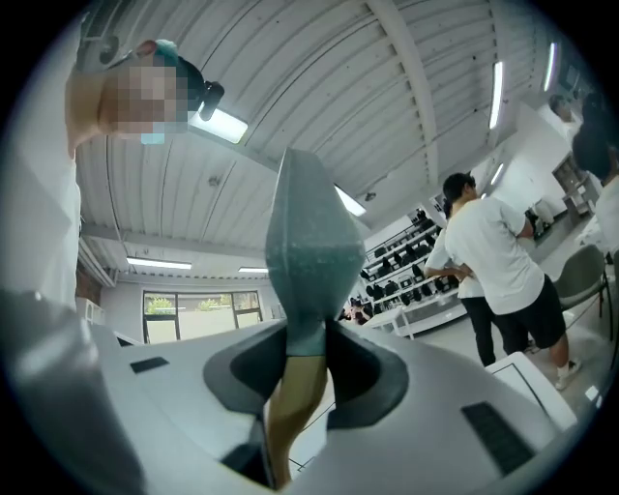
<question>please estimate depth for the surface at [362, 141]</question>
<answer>Maybe 1601 millimeters.</answer>
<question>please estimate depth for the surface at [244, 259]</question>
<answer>Maybe 2963 millimeters.</answer>
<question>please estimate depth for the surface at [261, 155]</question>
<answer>Maybe 1437 millimeters.</answer>
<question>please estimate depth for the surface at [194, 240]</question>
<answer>Maybe 2216 millimeters.</answer>
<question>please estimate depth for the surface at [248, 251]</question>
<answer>Maybe 2915 millimeters.</answer>
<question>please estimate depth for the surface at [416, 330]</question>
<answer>Maybe 2345 millimeters.</answer>
